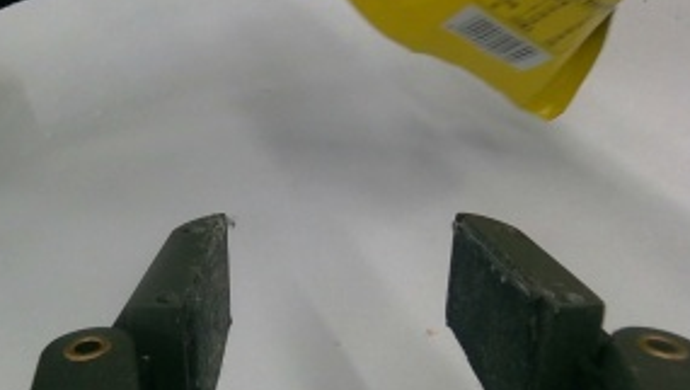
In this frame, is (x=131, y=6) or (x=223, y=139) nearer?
(x=223, y=139)

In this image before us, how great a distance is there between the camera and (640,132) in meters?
0.219

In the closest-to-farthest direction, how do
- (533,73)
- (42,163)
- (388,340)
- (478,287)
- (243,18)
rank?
(478,287) < (388,340) < (533,73) < (42,163) < (243,18)

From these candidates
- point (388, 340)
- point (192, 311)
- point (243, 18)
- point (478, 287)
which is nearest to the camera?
point (192, 311)

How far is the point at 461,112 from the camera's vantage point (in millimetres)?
234

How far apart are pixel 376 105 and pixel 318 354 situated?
0.121 metres

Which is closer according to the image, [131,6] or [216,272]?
[216,272]

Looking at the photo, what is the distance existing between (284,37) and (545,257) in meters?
0.226

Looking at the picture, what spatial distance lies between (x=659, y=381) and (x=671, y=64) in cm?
22.3

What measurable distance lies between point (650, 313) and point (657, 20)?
16.5 centimetres

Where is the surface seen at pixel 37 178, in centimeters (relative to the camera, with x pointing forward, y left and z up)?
(22.5, 13.8, 0.8)

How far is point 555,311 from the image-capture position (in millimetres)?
72

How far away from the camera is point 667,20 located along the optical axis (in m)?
0.266

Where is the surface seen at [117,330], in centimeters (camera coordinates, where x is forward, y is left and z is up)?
(6.8, 3.1, -1.8)

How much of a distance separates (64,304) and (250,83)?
134 millimetres

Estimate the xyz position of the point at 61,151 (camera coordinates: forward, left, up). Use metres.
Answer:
(0.235, 0.132, 0.020)

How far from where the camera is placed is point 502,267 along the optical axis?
84mm

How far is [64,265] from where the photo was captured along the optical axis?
19.2 centimetres

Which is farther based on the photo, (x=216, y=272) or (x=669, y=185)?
(x=669, y=185)

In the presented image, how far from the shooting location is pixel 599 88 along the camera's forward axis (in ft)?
0.781

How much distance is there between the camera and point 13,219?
0.688 ft

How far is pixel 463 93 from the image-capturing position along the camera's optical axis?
0.242 metres
